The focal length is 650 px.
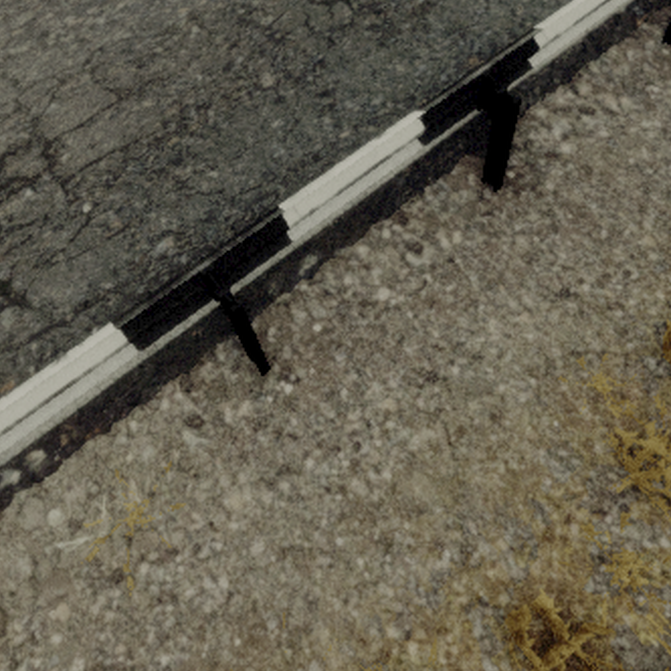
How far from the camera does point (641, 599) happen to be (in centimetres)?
341

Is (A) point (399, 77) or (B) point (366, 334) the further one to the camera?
(A) point (399, 77)

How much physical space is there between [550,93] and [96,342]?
3.66m

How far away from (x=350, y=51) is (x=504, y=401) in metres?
2.86

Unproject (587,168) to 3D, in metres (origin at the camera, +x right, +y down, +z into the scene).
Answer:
(1.76, -1.19, 4.41)

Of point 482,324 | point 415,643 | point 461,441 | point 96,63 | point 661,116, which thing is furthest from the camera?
point 96,63

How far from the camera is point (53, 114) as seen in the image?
15.3ft

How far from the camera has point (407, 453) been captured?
3.76m

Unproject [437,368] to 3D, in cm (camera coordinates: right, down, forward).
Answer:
(60, 16, 394)

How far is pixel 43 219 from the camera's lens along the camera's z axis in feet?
14.2

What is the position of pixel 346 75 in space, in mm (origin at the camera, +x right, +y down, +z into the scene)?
(86, -1991, 4656)

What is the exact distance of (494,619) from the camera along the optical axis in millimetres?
3434

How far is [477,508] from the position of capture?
3.63 meters

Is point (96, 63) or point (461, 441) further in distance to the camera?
point (96, 63)

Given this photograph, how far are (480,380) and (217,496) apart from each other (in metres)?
1.62

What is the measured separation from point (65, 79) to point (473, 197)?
3281mm

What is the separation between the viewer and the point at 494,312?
4.05 meters

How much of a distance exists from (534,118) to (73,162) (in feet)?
11.1

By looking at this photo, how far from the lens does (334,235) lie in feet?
13.9

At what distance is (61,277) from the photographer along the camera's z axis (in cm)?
415

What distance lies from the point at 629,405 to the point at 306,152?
257cm

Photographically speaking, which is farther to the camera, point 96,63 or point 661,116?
point 96,63

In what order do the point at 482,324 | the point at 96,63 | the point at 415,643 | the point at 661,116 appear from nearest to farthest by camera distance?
the point at 415,643 → the point at 482,324 → the point at 661,116 → the point at 96,63
